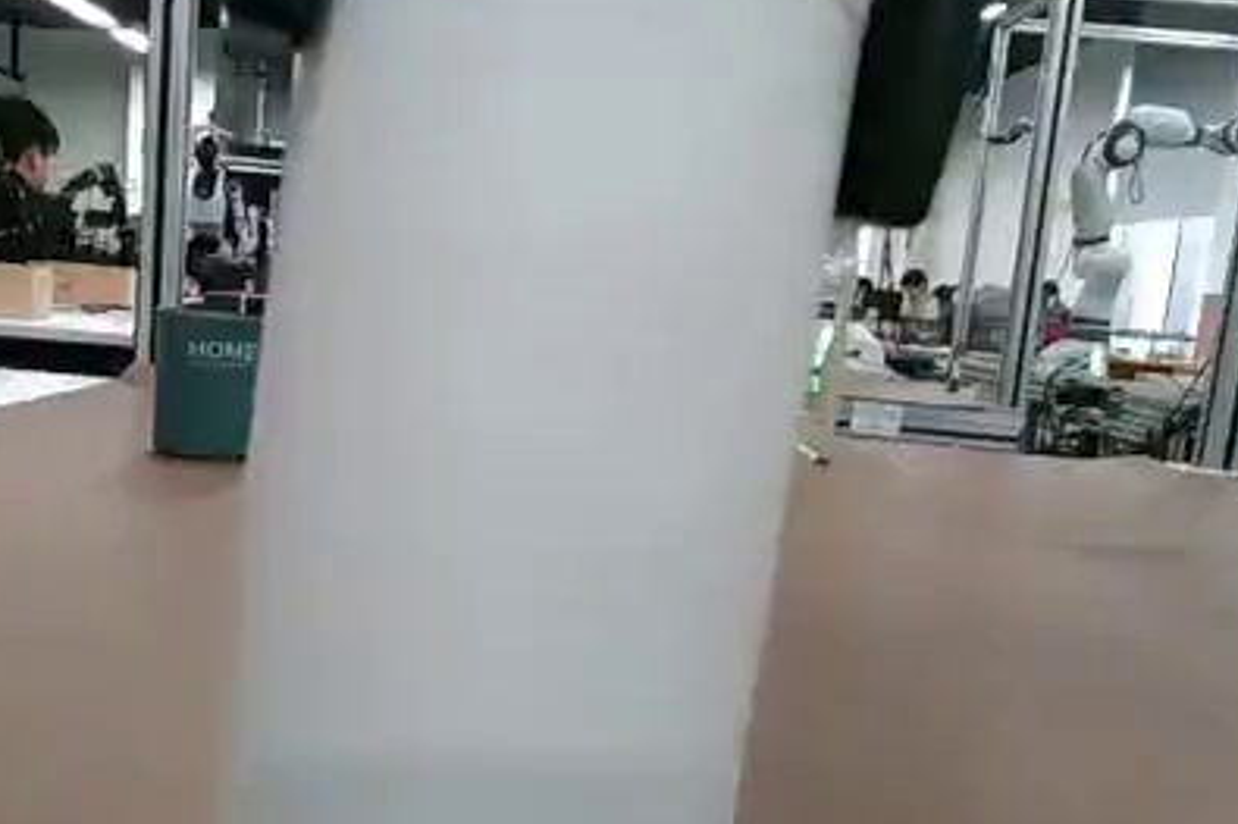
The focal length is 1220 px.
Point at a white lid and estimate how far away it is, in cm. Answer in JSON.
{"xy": [534, 324], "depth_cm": 11.1}
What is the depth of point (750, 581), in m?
0.13
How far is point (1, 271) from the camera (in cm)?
224.4
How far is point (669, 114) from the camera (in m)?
0.11
